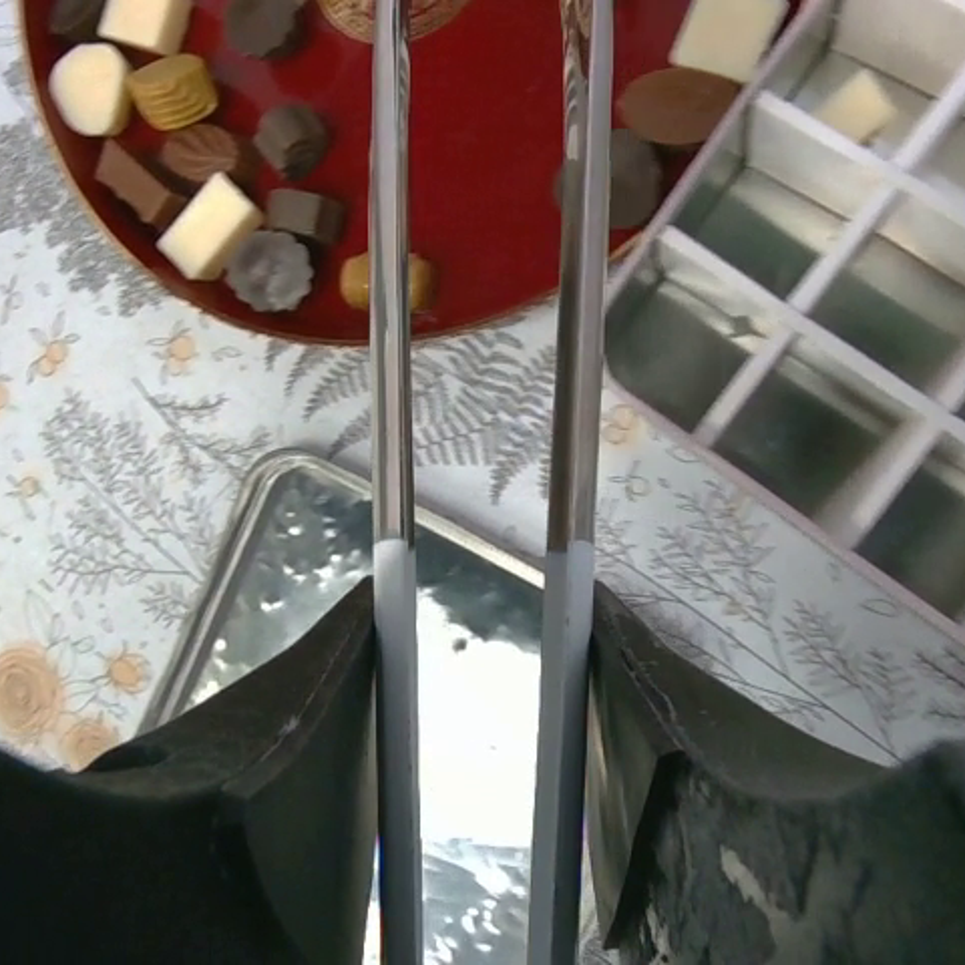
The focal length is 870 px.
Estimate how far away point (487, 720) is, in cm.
31.0
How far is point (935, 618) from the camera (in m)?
0.225
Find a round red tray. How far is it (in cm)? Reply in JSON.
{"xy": [489, 51], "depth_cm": 30.9}
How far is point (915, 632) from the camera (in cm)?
27.6
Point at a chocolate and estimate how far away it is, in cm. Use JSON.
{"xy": [294, 139], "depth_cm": 30.4}
